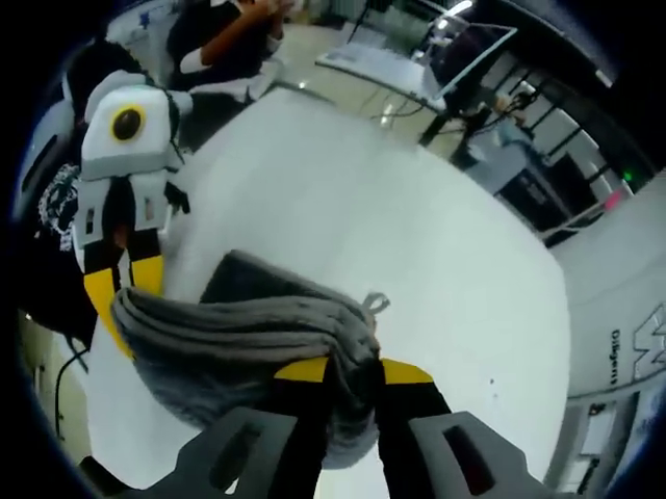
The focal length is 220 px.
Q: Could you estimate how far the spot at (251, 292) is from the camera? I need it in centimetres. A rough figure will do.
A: 20 cm.
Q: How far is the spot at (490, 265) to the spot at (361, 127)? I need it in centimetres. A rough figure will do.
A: 39 cm.
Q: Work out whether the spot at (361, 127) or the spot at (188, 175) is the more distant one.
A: The spot at (361, 127).
